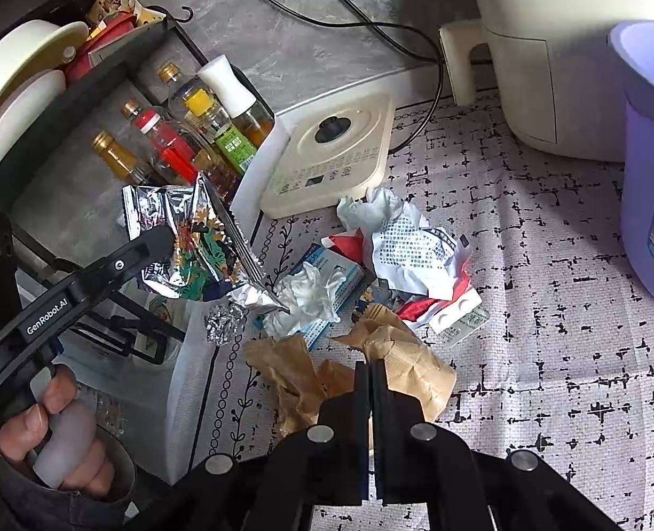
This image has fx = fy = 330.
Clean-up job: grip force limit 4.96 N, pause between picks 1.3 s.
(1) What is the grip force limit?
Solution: The grip force limit is 4.96 N.
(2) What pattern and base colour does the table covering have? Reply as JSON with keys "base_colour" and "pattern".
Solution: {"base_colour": "white", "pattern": "black broken lines"}
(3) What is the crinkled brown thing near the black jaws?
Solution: Crumpled brown paper
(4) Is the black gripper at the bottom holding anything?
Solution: No, its jaws look closed with nothing clearly held, just in front of the crumpled brown paper.
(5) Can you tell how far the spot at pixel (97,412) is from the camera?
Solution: approx. 33.9 centimeters
